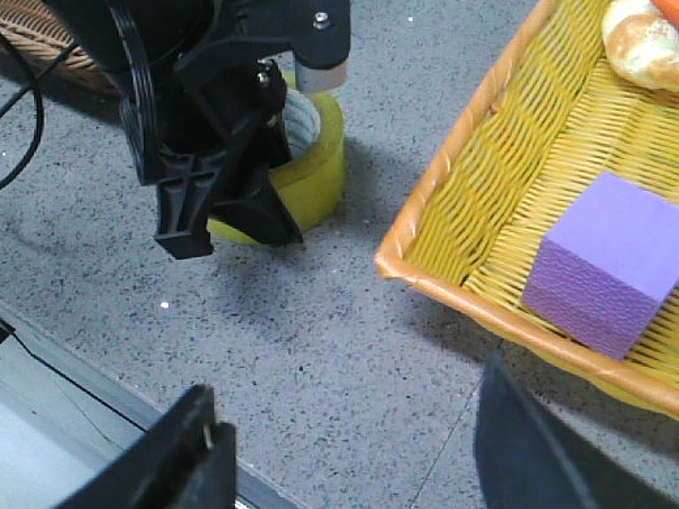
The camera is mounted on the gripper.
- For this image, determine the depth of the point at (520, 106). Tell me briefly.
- The estimated depth of the point at (520, 106) from the camera is 41 centimetres.
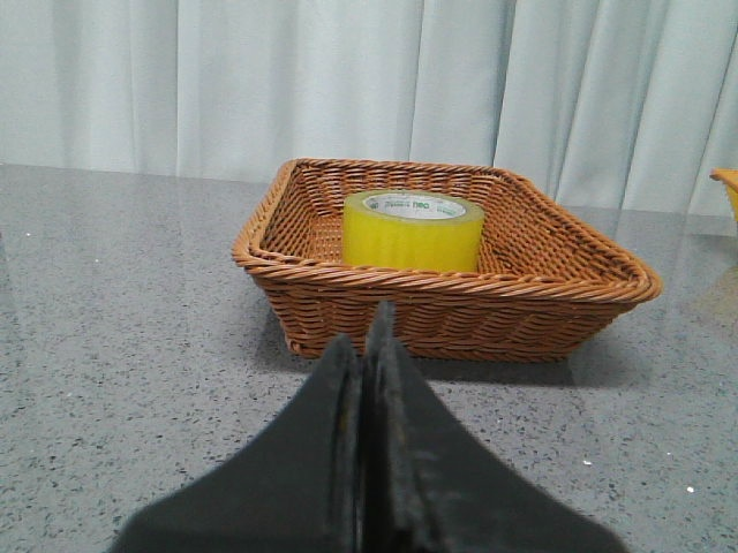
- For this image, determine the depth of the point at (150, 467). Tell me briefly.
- The estimated depth of the point at (150, 467) from the camera is 24 centimetres.
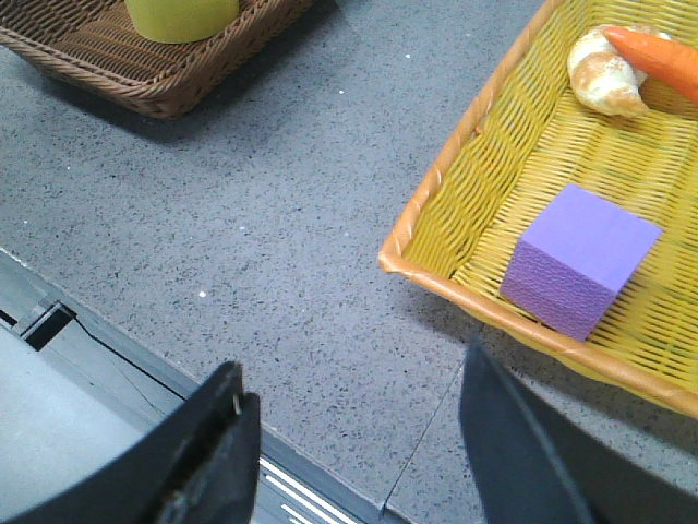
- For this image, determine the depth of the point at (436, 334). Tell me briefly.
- The estimated depth of the point at (436, 334) from the camera is 35 centimetres.
